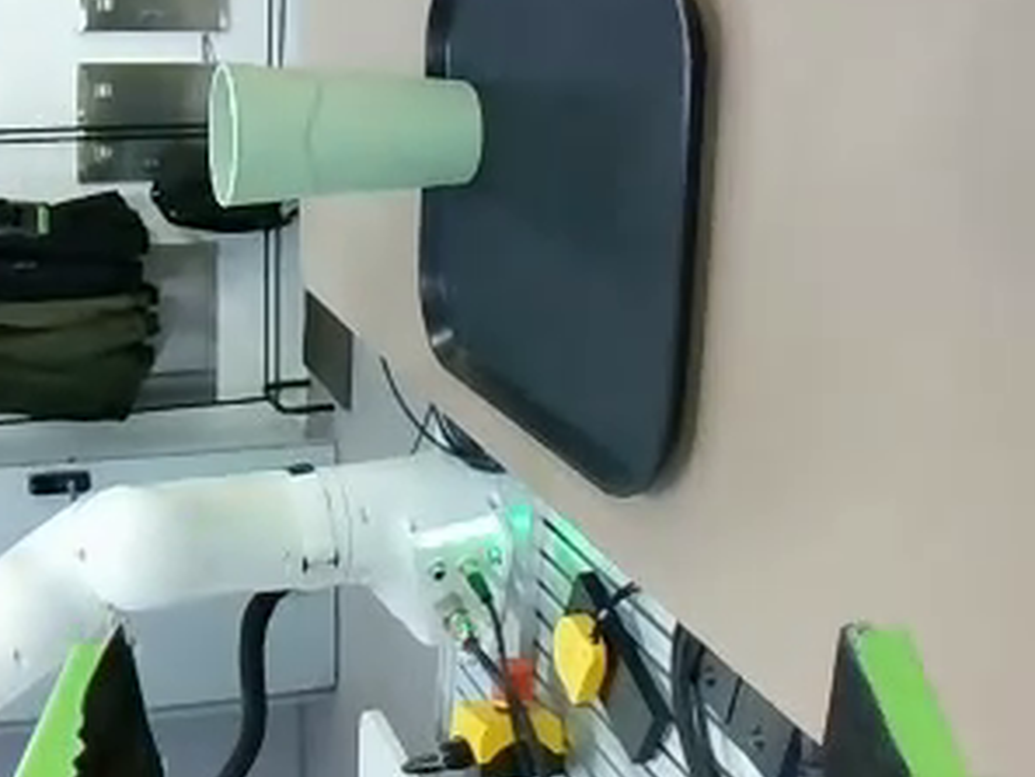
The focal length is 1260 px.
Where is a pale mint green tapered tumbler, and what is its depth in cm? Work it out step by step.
Pixel: (297, 134)
Endpoints: (346, 74), (346, 193)
Size in pixels = 193 - 74 = 119 px
Actual size: about 7.1 cm
Distance = focal length * actual size / size in pixels = 1260 * 7.1 / 119 = 75.2 cm
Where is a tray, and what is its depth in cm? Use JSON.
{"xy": [562, 256], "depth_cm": 67.7}
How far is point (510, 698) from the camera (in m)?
1.046
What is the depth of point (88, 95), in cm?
426.0
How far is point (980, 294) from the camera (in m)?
0.386
